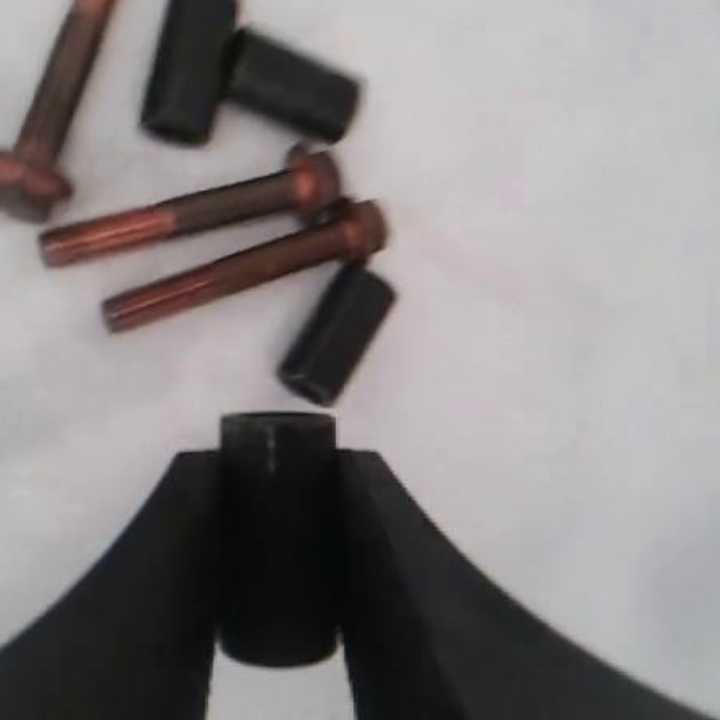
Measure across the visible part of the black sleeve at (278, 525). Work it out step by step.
True span ≈ 3.1 cm
Endpoints: (276, 667), (281, 412)
Span in the image = sqrt((281 - 276)^2 + (667 - 412)^2) = 255 px
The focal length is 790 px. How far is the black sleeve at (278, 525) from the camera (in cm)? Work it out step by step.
Depth = focal length * true span / span in the image = 790 * 3.1 / 255 = 9.6 cm
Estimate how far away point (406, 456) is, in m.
0.205
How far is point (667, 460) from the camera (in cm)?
23.7
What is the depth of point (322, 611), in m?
0.101
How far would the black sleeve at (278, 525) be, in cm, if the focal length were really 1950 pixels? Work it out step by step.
Depth = focal length * true span / span in the image = 1950 * 3.1 / 255 = 23.7 cm
